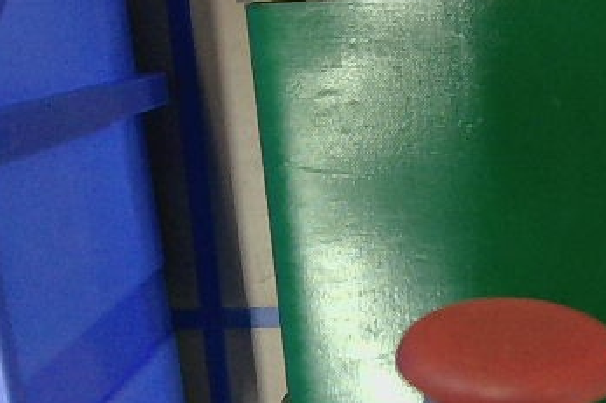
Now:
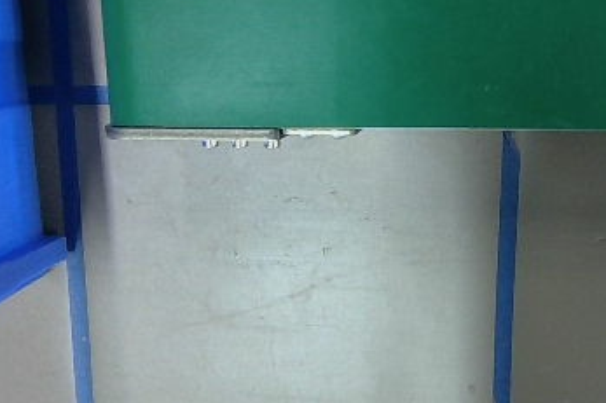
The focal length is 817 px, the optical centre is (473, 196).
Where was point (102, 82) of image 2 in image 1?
[256, 306]
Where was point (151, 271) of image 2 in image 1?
out of view
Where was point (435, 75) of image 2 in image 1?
out of view
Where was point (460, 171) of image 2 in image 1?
out of view
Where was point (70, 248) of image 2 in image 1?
out of view
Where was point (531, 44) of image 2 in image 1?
out of view
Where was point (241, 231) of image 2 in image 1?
out of view
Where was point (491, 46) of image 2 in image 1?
out of view
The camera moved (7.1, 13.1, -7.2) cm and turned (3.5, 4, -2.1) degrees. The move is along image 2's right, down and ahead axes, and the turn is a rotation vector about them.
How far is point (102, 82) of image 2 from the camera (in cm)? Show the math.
In image 1: (256, 306)
Lens distortion: small
Without the rotation = (256, 306) rotated by (-3.5, -4, 2.1) degrees = (186, 351)
Parallax in y = 351 - 82 = 269 px
Pixels from centre = 351 - 196 = 155 px
Depth = (focal length × move down - pixels from centre × move ahead) / parallax = (817 × 13.1 - 155 × (-7.2)) / 269 = (10702.7 - (-1116)) / 269 = 11818.7 / 269 = 43.9 cm
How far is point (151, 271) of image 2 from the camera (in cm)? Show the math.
In image 1: out of view, so can't triangulate
Depth ≈ 46.4 cm
